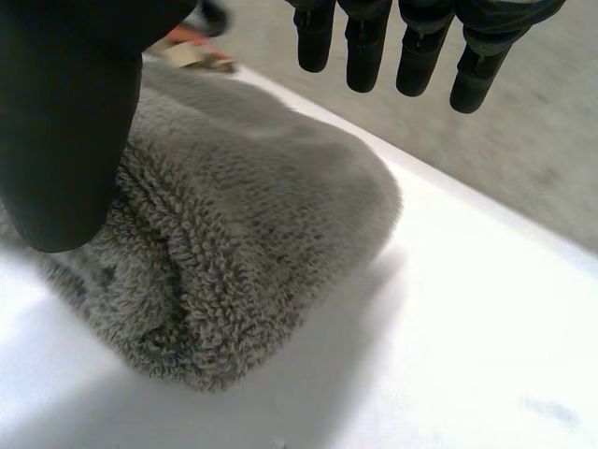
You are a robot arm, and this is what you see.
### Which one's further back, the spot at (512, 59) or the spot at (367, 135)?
the spot at (367, 135)

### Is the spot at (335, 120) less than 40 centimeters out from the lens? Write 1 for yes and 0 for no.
0

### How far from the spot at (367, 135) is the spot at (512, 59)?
27.3 centimeters

